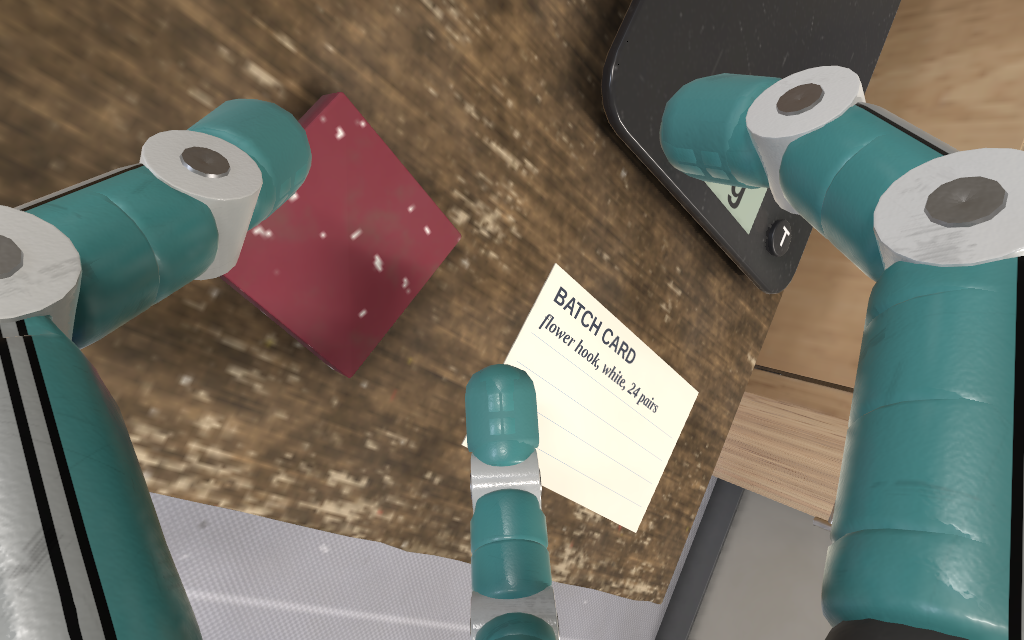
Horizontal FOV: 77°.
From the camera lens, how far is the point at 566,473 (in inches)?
10.49

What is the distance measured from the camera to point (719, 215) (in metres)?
0.275

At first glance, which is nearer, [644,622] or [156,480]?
[156,480]

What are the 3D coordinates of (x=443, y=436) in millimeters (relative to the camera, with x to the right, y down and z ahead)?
(-24, 40, 221)

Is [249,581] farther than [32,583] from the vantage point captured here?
Yes

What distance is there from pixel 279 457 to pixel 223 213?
0.361ft

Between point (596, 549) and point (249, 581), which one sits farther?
point (249, 581)

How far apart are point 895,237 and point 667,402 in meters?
0.241

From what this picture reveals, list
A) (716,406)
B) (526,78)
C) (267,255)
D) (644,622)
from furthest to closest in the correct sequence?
(644,622), (716,406), (526,78), (267,255)

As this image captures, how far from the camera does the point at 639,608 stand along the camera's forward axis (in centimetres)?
165.4

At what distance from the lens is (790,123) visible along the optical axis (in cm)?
9.4

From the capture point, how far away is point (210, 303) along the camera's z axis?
0.165 metres

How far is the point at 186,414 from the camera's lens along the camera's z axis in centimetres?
16.6

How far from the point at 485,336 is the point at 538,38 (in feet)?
0.338

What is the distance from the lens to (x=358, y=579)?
1074 millimetres

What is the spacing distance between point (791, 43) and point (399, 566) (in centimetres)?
105.5

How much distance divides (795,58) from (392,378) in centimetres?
23.3

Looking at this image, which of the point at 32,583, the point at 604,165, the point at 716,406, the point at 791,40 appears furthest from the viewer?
the point at 716,406

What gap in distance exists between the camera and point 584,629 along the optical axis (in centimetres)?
151.4

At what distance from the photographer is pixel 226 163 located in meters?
0.095

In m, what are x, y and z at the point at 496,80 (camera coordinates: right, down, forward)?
(-0.005, -0.078, 0.210)

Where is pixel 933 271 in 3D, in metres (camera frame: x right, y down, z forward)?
(0.043, -0.005, 0.066)

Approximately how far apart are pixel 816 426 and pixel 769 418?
0.051m
